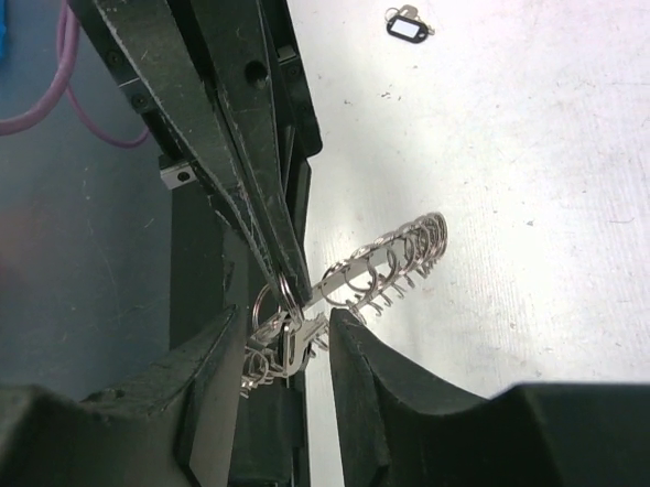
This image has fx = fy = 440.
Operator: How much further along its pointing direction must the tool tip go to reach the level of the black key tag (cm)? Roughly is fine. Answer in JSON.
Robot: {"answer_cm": 43}
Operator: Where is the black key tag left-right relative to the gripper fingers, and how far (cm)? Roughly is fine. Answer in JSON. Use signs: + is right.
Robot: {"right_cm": 12}
